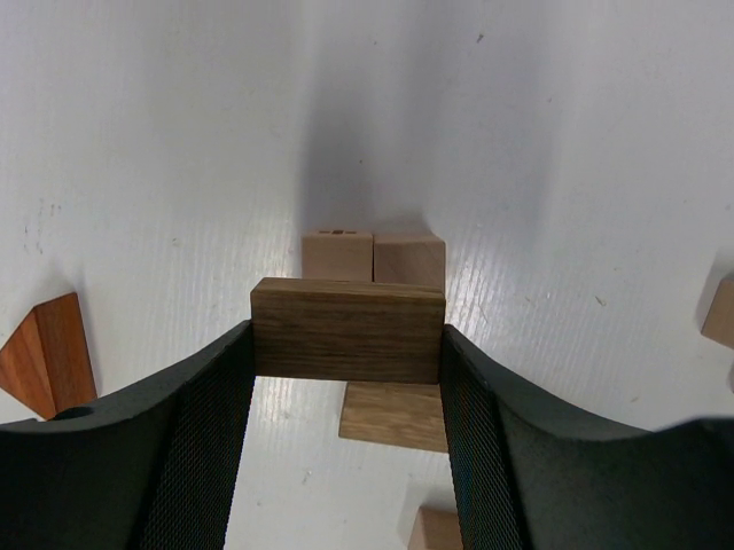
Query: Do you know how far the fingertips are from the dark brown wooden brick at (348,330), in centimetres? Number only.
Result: 1.3
